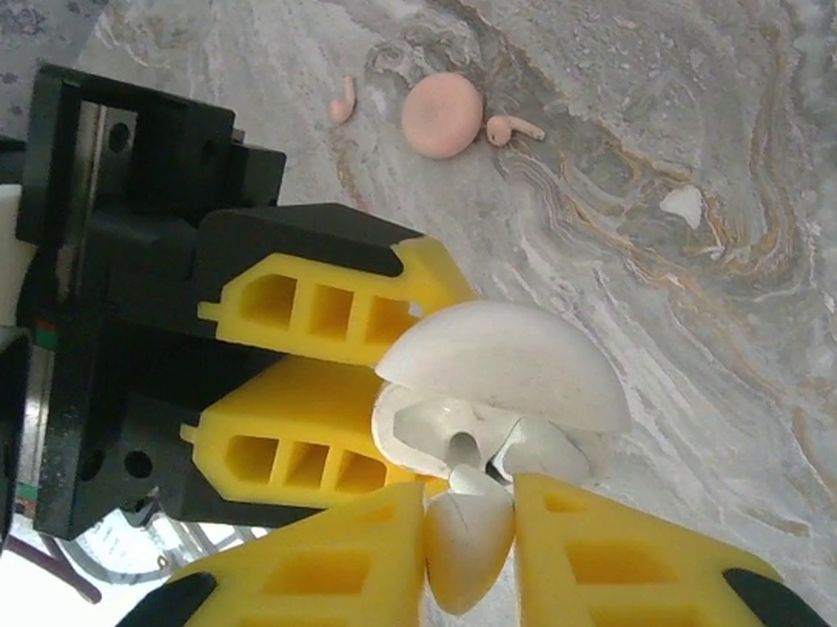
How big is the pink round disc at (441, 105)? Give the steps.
Actual span ~ 4.9 cm
Endpoints: (441, 73), (441, 157)
Apparent span = 157 - 73 = 84 px
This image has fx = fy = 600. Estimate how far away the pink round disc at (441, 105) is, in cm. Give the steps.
Distance from the camera = focal length * actual span / apparent span = 600 * 4.9 / 84 = 35.0 cm
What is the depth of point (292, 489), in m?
0.126
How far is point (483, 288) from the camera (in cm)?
33.4
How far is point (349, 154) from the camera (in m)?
0.389
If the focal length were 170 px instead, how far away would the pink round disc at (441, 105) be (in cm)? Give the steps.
Distance from the camera = focal length * actual span / apparent span = 170 * 4.9 / 84 = 9.9 cm
